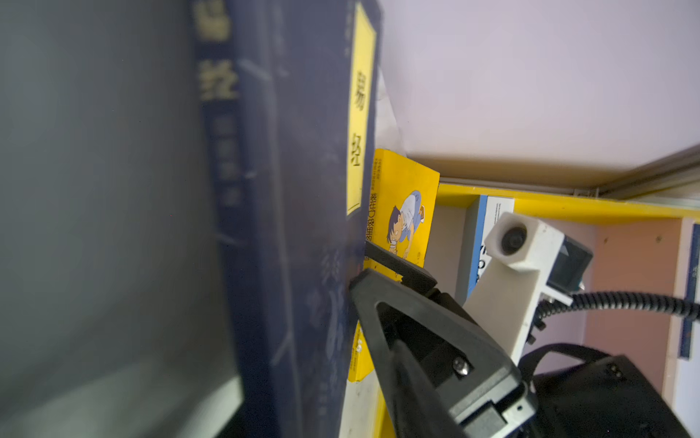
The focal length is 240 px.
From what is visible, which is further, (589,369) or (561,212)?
(561,212)

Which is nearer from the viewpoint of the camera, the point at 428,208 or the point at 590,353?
the point at 590,353

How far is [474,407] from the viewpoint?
0.119 metres

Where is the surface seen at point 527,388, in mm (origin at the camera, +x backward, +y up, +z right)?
(-120, -79, 90)

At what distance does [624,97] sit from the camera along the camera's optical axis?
0.251 m

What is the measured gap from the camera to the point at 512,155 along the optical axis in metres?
0.442

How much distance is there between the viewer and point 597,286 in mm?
522

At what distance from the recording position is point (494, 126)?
1.160 feet

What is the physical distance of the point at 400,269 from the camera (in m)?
0.186

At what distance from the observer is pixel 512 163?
477 mm

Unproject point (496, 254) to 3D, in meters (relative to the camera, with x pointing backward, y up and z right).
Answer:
(-0.168, -0.025, 0.105)

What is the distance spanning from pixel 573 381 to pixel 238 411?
0.205 metres

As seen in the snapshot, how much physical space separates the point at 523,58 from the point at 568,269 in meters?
0.186

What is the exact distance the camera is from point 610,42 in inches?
7.70

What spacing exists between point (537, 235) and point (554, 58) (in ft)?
0.579

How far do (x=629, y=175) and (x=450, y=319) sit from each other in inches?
22.07

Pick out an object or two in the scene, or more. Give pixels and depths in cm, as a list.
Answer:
- yellow cartoon book (405,212): 27.4 cm
